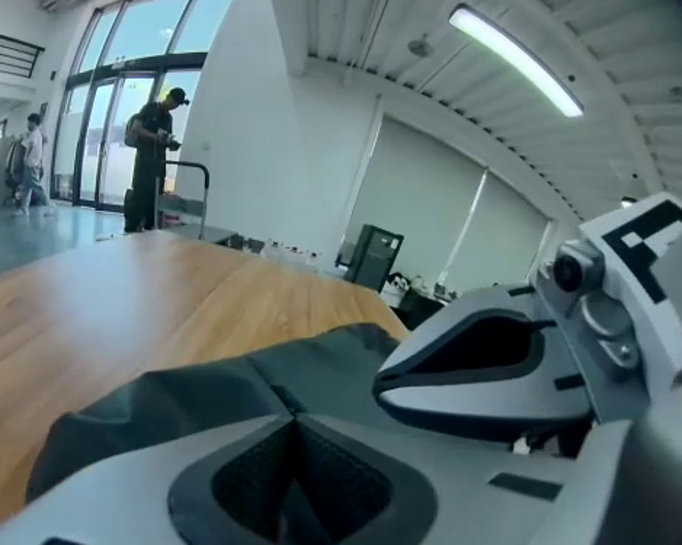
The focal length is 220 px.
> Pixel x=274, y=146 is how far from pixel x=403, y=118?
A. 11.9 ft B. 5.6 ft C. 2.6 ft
B
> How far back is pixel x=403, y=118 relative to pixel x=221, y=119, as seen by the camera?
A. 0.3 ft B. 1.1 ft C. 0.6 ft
B
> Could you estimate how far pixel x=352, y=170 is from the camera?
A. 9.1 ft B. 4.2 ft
A
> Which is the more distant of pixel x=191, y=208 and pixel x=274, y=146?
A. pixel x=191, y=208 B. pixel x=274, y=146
B
